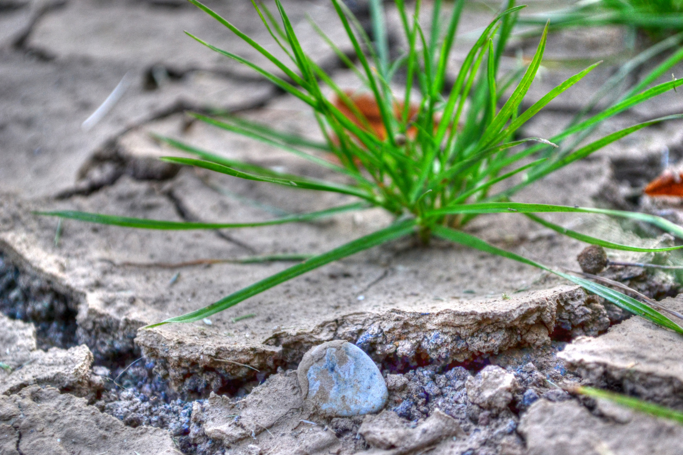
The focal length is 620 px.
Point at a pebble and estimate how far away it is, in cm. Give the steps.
Location: (341, 381)
Endpoints: (301, 361), (386, 402)
Apparent span = sqrt((386 - 301)^2 + (402 - 361)^2) = 94 px
Physical span: about 2.8 cm
Distance = focal length * physical span / apparent span = 620 * 2.8 / 94 = 18.5 cm
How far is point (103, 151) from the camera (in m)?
0.311
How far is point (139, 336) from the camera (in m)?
0.204
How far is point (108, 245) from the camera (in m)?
0.251
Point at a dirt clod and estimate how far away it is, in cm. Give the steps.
Location: (492, 388)
Endpoints: (467, 392), (516, 385)
Apparent span = sqrt((516 - 467)^2 + (392 - 385)^2) = 49 px
Physical span: about 1.4 cm
Distance = focal length * physical span / apparent span = 620 * 1.4 / 49 = 17.7 cm
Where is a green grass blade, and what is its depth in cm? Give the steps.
Location: (194, 224)
Endpoints: (36, 213), (367, 205)
Apparent span = sqrt((367 - 36)^2 + (213 - 205)^2) = 331 px
Physical span: about 11.7 cm
Distance = focal length * physical span / apparent span = 620 * 11.7 / 331 = 21.9 cm
